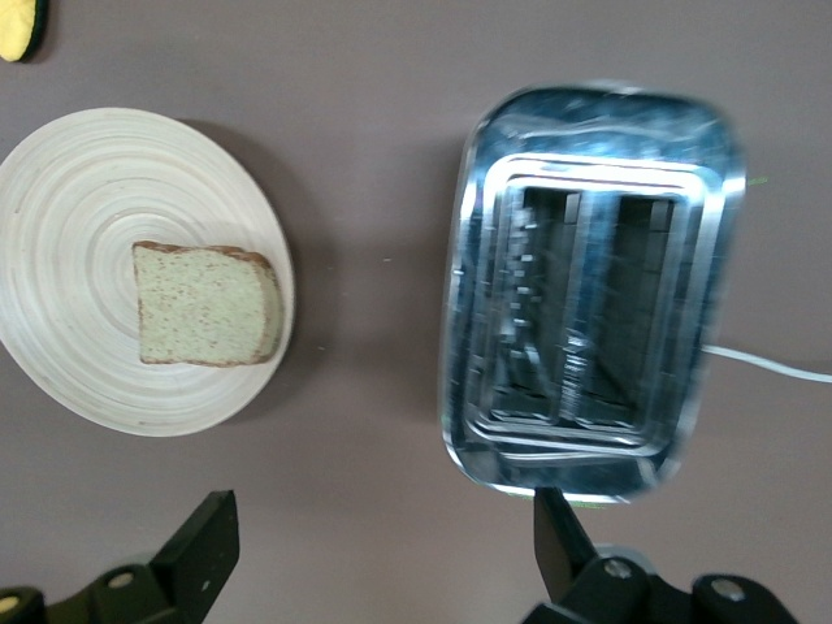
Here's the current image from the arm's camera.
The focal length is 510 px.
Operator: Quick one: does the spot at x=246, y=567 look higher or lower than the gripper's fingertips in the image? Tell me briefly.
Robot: In the image, the spot at x=246, y=567 appears lower than the gripper's fingertips.
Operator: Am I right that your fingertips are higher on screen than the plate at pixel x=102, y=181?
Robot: No.
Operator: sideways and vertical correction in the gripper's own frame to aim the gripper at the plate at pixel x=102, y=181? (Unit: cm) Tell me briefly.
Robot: Move the gripper 27.6 centimetres left and 14.6 centimetres up.
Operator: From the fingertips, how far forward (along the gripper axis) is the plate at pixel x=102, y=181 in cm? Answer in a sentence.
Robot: Ignoring sideways offset, the plate at pixel x=102, y=181 is ahead of the fingertips along the gripper's pointing direction by 31.4 centimetres.
